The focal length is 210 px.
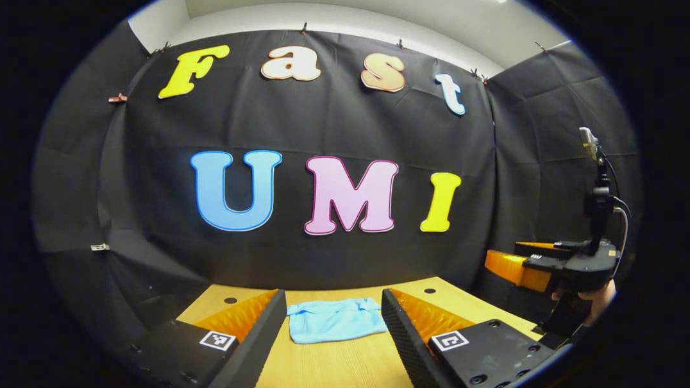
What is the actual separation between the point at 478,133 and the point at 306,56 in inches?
37.13

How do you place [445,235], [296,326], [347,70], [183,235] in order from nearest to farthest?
[296,326] → [183,235] → [347,70] → [445,235]

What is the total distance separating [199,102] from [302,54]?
19.51 inches

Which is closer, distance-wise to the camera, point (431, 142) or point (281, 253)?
point (281, 253)

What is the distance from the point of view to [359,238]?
763 millimetres

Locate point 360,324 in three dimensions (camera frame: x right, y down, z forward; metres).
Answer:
(0.054, 0.481, 0.552)

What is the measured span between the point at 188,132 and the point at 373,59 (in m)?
0.869

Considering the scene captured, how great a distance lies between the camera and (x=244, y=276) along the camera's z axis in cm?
69.8

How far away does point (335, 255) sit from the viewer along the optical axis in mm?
754

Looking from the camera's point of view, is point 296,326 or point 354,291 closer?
point 296,326

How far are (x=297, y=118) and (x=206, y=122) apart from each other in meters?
0.350

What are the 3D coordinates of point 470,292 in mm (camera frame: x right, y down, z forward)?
(697, 604, 864)

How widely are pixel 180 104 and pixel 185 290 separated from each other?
874 millimetres

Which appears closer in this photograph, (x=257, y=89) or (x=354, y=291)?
(x=257, y=89)

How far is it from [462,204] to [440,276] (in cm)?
42.0

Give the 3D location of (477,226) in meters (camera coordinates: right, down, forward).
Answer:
(0.660, 0.178, 0.869)

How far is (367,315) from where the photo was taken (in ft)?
1.982

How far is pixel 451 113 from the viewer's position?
0.851 metres

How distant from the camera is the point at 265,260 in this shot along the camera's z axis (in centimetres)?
69.6

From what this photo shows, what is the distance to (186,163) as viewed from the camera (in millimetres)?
574

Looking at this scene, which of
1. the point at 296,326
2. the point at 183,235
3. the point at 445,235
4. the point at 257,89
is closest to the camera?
the point at 296,326

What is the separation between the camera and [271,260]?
70.2cm

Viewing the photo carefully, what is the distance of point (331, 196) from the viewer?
0.719 meters
